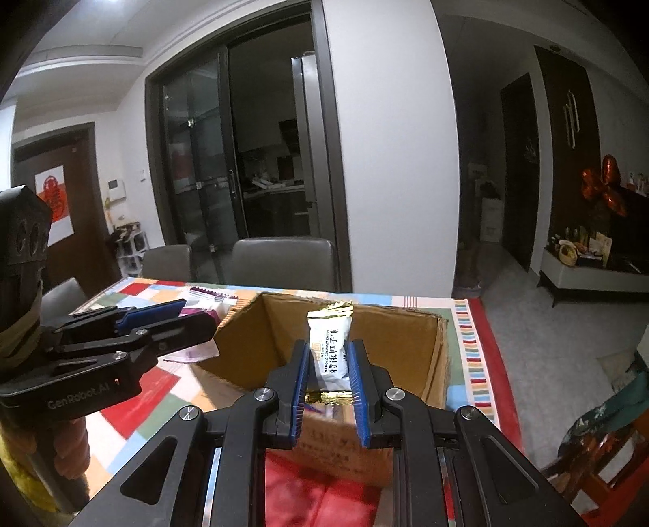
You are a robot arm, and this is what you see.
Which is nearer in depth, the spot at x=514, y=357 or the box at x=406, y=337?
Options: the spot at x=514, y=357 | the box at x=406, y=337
the box at x=406, y=337
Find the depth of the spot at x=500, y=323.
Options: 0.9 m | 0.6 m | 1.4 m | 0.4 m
1.4 m
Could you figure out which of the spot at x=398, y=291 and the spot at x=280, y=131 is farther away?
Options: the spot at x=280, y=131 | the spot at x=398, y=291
the spot at x=280, y=131
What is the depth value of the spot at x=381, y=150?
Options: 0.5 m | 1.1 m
1.1 m
